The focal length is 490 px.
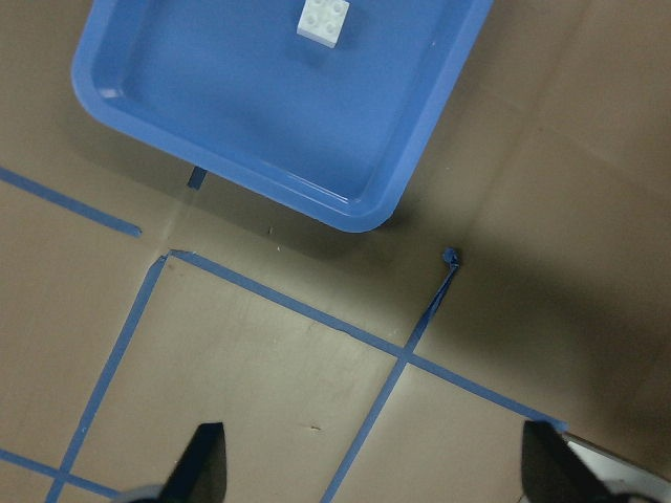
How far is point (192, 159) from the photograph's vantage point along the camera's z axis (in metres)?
0.373

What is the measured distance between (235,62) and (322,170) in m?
0.110

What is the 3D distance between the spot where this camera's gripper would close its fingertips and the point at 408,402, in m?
0.328

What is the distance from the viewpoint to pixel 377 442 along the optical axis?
47.6cm

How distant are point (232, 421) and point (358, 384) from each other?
12.3cm

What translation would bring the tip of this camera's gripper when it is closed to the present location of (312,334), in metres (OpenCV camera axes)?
(-0.036, 0.017, 0.286)

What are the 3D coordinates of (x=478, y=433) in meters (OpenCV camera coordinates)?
(0.140, 0.180, 0.487)

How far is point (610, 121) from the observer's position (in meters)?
0.438

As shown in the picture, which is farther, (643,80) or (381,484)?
(381,484)

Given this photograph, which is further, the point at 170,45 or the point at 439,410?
the point at 439,410

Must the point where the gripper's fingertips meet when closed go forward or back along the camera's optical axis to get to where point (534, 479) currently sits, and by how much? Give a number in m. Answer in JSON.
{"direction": "back", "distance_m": 0.024}

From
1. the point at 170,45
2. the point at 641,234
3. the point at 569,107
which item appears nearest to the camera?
the point at 170,45

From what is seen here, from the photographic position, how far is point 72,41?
1.233 feet

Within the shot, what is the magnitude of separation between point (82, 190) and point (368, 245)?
0.244 metres

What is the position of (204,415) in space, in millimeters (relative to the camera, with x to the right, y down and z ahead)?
(-123, 150, 450)

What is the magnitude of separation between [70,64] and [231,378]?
0.293 metres

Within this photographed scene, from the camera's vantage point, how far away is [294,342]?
1.463ft

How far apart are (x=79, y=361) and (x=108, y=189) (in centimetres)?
15.5

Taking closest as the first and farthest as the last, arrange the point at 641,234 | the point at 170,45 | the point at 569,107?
the point at 170,45 < the point at 569,107 < the point at 641,234

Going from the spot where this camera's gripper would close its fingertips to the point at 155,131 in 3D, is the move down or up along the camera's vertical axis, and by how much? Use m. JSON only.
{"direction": "up", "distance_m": 0.149}

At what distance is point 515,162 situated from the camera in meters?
0.436

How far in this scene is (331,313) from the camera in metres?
0.444

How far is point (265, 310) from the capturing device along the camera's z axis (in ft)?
1.434

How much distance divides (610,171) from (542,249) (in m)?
0.094

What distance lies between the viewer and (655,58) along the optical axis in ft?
1.413

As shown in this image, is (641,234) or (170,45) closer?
(170,45)

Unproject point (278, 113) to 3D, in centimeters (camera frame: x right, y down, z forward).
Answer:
(-4.9, -11.6, 40.2)
